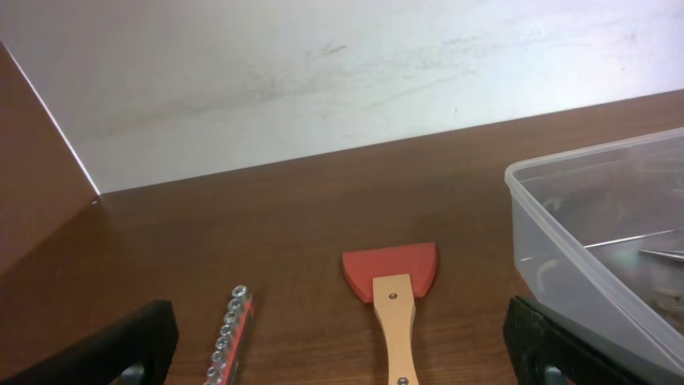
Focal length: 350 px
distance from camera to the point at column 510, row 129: 0.564m.
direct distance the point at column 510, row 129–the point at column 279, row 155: 0.398m.
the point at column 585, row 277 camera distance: 0.197m.
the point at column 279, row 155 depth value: 0.639m.
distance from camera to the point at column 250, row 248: 0.425m.
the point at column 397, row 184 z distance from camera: 0.489m.
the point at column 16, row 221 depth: 0.532m.
